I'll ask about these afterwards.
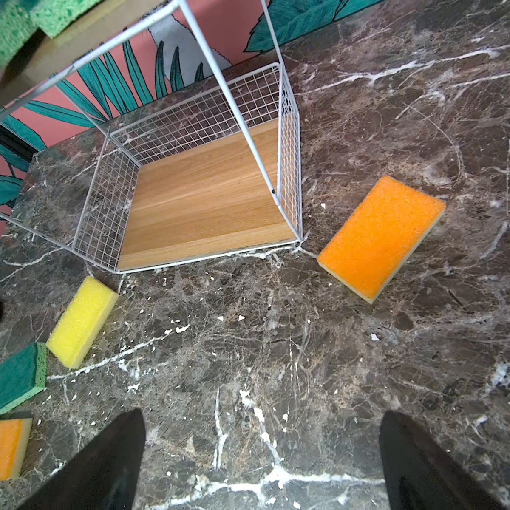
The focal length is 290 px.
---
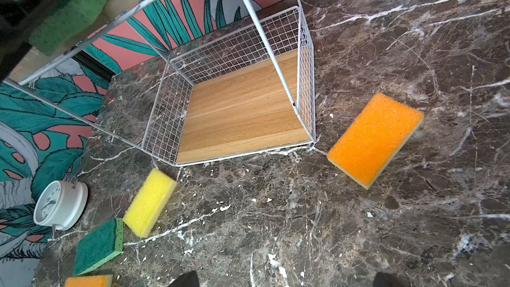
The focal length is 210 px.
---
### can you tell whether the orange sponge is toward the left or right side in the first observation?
right

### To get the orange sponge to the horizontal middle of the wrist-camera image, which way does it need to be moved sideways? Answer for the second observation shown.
left

